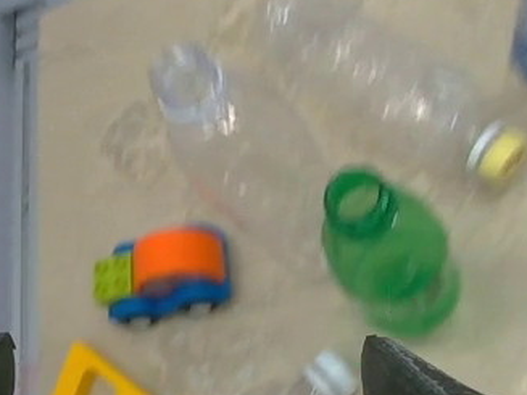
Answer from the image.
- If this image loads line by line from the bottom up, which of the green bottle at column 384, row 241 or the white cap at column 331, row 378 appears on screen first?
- the white cap
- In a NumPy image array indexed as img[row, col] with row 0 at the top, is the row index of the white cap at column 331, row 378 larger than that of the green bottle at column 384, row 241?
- yes
